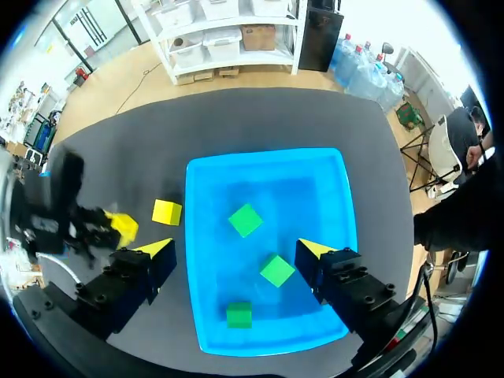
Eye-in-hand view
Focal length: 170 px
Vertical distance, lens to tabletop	0.22 m
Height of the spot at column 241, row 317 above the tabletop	0.04 m
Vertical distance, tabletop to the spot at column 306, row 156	0.07 m
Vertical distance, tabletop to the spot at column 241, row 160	0.07 m
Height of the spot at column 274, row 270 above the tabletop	0.04 m
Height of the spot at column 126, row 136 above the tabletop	0.00 m
